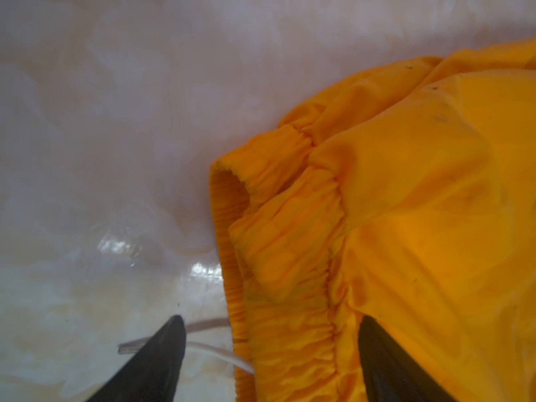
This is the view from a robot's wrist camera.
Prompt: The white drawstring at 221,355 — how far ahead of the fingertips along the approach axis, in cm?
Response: Estimated 2.2cm.

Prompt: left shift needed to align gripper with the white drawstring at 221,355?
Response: yes

